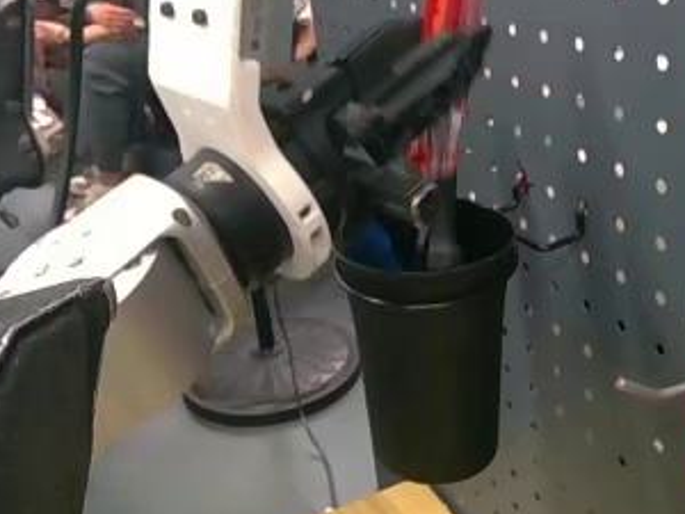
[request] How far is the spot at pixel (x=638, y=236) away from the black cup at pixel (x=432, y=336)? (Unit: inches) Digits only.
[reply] 3.6
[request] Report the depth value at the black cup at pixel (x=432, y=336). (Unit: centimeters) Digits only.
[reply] 37.6
